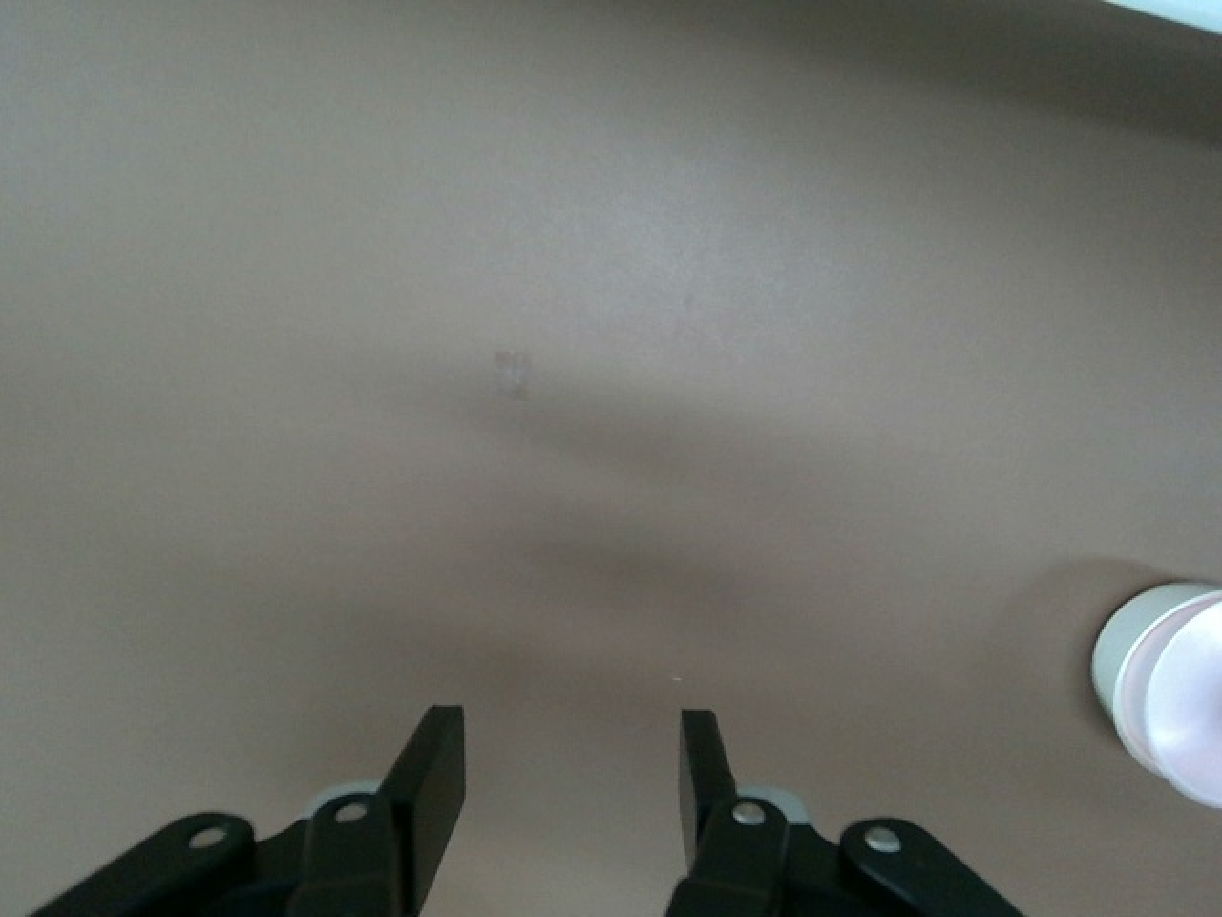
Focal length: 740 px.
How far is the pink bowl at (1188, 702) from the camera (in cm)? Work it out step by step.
True size ≈ 11.8 cm
Edge pixels: (1156, 587), (1156, 774)
Size in the image = 774 − 587 = 187 px
Depth = focal length × true size / size in the image = 740 × 11.8 / 187 = 46.7 cm
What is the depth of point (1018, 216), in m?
0.41
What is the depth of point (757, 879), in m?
0.10
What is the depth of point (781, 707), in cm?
48.0
